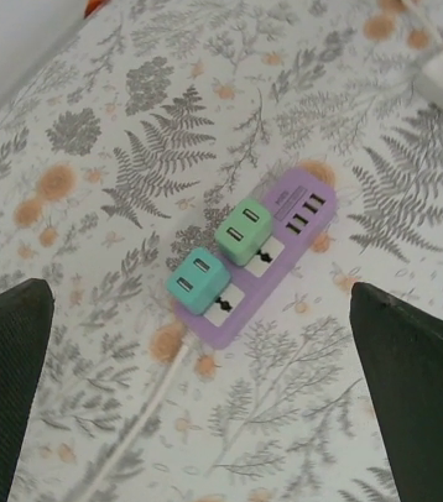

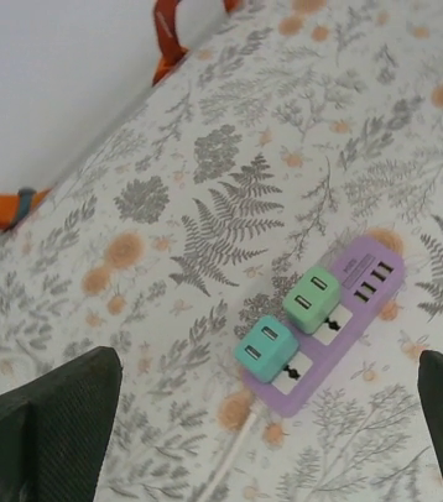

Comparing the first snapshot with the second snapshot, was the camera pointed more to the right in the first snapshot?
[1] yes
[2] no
[1] yes
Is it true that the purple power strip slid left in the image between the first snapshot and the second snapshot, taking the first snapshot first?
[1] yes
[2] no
[2] no
